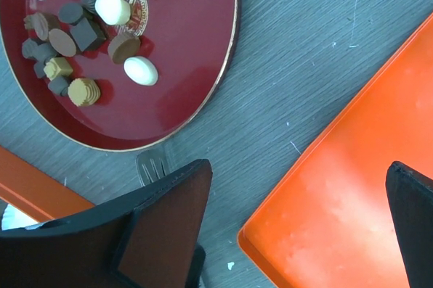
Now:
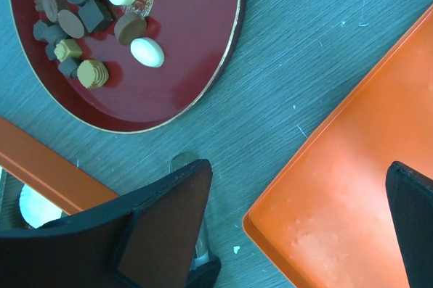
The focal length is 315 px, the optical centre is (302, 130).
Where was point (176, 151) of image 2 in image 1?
[169, 168]
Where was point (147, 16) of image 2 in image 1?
[140, 35]
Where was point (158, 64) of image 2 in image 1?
[152, 83]
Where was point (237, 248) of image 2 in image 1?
[231, 264]
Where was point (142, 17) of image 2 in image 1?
[136, 36]
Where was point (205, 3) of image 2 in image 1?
[200, 24]
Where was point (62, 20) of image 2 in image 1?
[53, 39]
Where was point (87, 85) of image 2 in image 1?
[78, 104]
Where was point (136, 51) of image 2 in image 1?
[130, 69]
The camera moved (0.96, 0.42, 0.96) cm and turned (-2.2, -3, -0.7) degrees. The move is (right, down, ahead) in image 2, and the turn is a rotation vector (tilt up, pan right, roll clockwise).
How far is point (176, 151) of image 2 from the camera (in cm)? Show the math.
Match in image 1: (169, 168)
Lens distortion: small
Without the rotation = (169, 168) rotated by (2.2, 3, 0.7) degrees = (188, 154)
Parallax in x = 188 - 176 = 12 px
Pixels from centre = 188 - 302 = -114 px
Depth = (focal length * move right - pixels from centre * move ahead) / parallax = (315 * 0.96 - (-114) * 0.96) / 12 = (302.4 - (-109.44)) / 12 = 411.84 / 12 = 34.3 cm
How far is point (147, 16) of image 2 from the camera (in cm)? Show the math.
Match in image 1: (140, 35)
Lens distortion: small
Without the rotation = (140, 35) rotated by (2.2, 3, 0.7) degrees = (160, 22)
Parallax in x = 160 - 147 = 13 px
Pixels from centre = 160 - 302 = -142 px
Depth = (focal length * move right - pixels from centre * move ahead) / parallax = (315 * 0.96 - (-142) * 0.96) / 13 = (302.4 - (-136.32)) / 13 = 438.72 / 13 = 33.7 cm
